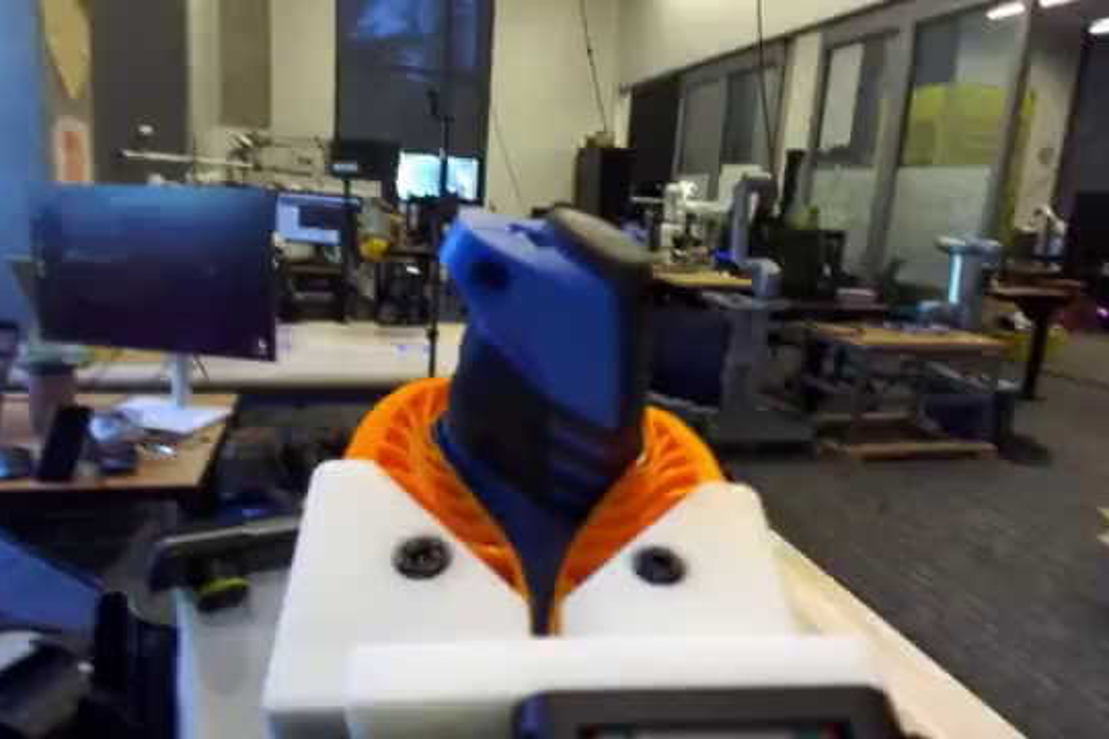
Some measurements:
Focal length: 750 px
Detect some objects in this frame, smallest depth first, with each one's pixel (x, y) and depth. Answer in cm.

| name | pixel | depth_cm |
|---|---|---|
| black smartphone | [68, 432] | 139.2 |
| cup | [50, 386] | 159.6 |
| black computer monitor | [169, 269] | 170.9 |
| white paper | [155, 413] | 174.5 |
| white paper | [70, 134] | 336.3 |
| wooden workbench | [861, 434] | 448.1 |
| wooden workbench | [686, 280] | 451.4 |
| black computer monitor | [319, 218] | 488.8 |

